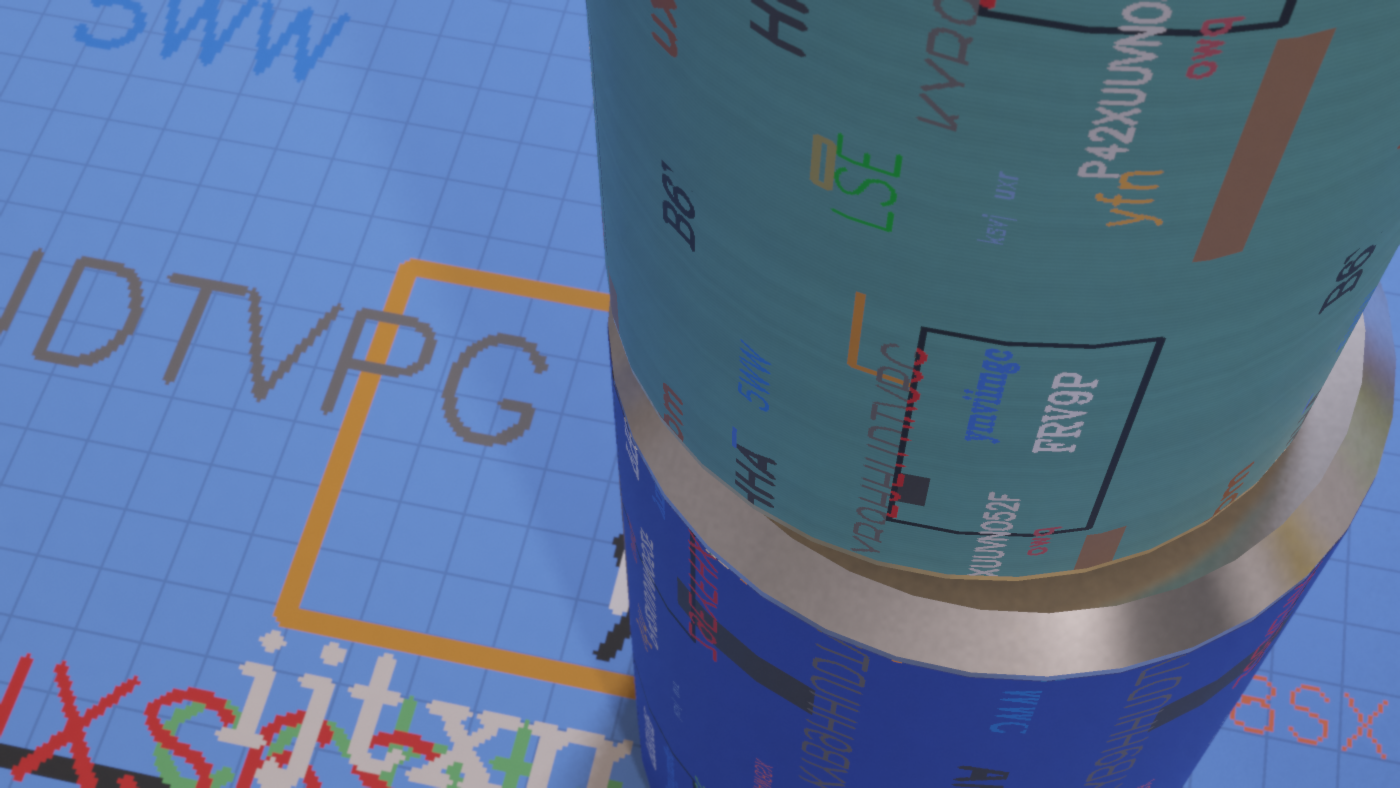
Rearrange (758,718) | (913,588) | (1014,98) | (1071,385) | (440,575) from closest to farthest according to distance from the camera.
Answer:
1. (1014,98)
2. (1071,385)
3. (913,588)
4. (758,718)
5. (440,575)

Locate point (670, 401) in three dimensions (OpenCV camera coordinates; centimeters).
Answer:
(-0.2, 0.1, 16.0)

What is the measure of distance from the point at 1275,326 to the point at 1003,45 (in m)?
0.039

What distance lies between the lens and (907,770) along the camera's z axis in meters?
0.184

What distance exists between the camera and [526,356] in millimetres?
303

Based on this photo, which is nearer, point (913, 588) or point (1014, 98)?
point (1014, 98)

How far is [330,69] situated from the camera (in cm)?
33.4

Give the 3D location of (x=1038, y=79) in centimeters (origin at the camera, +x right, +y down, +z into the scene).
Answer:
(1.8, -1.7, 10.4)

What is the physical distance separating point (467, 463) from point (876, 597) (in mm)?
141

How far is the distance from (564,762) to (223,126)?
0.130 metres

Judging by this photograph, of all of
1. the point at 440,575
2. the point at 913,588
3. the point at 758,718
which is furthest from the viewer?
the point at 440,575

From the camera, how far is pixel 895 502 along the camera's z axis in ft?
0.486

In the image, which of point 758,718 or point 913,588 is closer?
point 913,588

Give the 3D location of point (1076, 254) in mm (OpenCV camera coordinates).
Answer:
(23, -9, 117)

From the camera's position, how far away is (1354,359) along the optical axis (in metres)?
0.173

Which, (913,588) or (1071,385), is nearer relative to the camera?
(1071,385)

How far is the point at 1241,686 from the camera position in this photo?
19.2 centimetres

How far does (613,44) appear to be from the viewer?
0.428 ft

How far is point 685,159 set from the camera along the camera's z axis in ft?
0.422

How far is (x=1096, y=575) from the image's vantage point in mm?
162

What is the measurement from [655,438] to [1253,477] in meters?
0.052

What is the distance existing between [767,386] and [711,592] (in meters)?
0.038

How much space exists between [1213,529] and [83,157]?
22.4 cm
